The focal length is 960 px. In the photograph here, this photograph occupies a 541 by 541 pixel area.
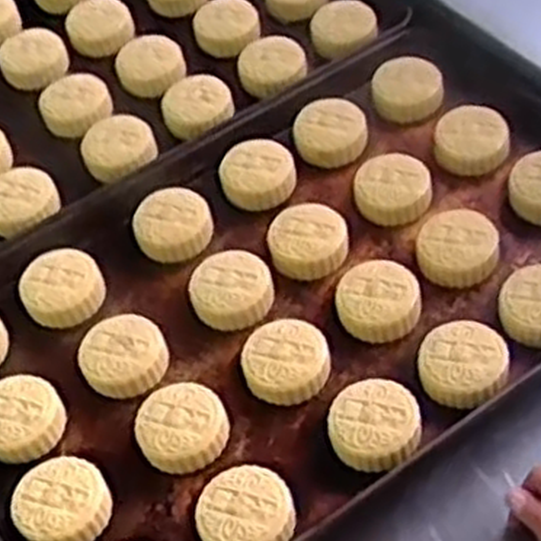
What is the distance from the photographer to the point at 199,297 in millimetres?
804

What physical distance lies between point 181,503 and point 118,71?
1.630 ft

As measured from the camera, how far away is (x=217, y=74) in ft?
3.24

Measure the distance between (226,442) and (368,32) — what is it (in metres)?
0.51

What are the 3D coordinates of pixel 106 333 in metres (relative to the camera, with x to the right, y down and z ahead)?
(-0.130, 0.052, 0.782)

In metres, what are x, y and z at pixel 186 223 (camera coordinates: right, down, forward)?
(-0.072, -0.040, 0.859)

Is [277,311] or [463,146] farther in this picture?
[463,146]

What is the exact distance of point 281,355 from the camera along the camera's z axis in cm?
73.9

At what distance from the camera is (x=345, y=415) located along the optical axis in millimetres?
695

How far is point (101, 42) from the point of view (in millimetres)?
1081

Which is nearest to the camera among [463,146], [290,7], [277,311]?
[277,311]

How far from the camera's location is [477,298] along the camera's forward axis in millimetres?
798

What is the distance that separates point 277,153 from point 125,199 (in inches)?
5.68

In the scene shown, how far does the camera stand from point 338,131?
0.92 m

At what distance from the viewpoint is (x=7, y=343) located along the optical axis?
82.1cm

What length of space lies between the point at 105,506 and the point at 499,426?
0.30 m

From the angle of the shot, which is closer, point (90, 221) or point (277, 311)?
point (277, 311)

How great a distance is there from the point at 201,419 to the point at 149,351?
0.09 metres

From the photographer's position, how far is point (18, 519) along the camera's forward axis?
684 mm

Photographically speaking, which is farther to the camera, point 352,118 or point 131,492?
point 352,118

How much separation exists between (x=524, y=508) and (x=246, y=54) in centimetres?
56.9

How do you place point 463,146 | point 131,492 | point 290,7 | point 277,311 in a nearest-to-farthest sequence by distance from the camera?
1. point 131,492
2. point 277,311
3. point 463,146
4. point 290,7

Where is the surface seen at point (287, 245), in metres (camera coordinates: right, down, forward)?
(0.015, -0.021, 0.823)
